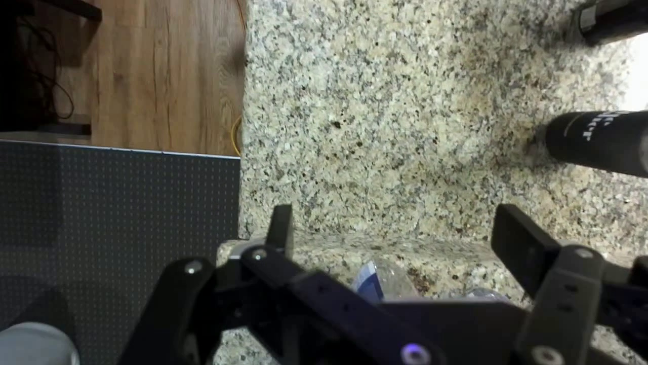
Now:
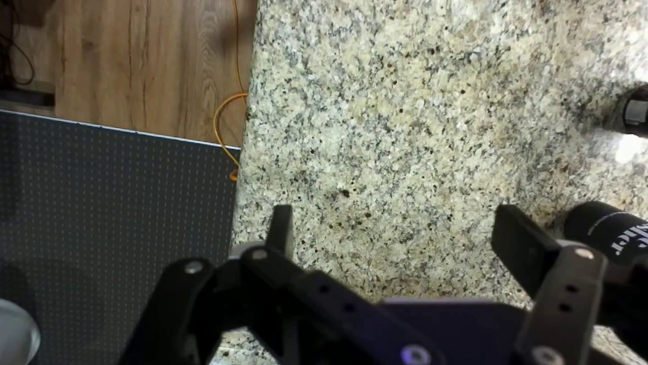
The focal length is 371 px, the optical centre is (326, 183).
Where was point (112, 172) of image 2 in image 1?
[142, 191]
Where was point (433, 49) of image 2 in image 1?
out of view
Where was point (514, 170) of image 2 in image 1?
[487, 89]
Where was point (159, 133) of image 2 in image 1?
[182, 151]
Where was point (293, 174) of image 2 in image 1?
[288, 110]
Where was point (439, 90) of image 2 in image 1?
[407, 22]
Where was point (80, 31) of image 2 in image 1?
[111, 67]
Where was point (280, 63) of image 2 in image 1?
[268, 13]
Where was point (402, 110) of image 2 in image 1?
[377, 43]
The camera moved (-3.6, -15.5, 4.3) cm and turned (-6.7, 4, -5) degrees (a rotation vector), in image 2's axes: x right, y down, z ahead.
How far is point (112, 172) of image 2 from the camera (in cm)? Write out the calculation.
In image 1: (142, 191)
Lens distortion: small
Without the rotation = (142, 191) rotated by (6.7, -4, 5) degrees = (109, 129)
Parallax in y = 129 - 172 = -43 px
Pixels from centre = 129 - 183 = -54 px
Depth = (focal length * move down - pixels from centre * move ahead) / parallax = (371 * (-15.5) - (-54) * 4.3) / (-43) = (-5750.5 - (-232.2)) / (-43) = -5518.3 / (-43) = 128.3 cm
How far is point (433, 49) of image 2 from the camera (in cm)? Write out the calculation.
In image 1: out of view, so can't triangulate
Depth by eye ~ 41.9 cm
